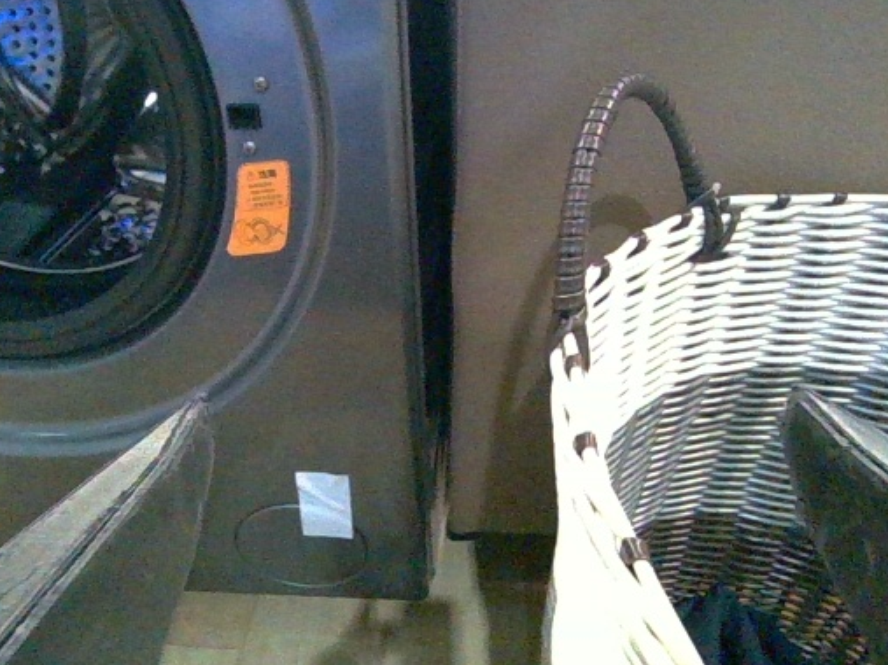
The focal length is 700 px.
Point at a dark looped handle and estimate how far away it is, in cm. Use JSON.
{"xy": [578, 210], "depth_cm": 27.0}
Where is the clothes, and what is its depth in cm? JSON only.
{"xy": [729, 637], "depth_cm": 47.7}
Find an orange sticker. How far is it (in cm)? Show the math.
Location: (260, 210)
Edges: (236, 205), (290, 212)
Span in the image = sqrt((290 - 236)**2 + (212 - 205)**2) = 54 px
Actual span ~ 3.3 cm
Distance = focal length * actual span / span in the image = 700 * 3.3 / 54 = 42.8 cm
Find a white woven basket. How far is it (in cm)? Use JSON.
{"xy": [773, 301], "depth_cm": 40.3}
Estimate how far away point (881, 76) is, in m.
0.369
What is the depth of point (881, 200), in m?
0.374
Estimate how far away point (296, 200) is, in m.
0.411
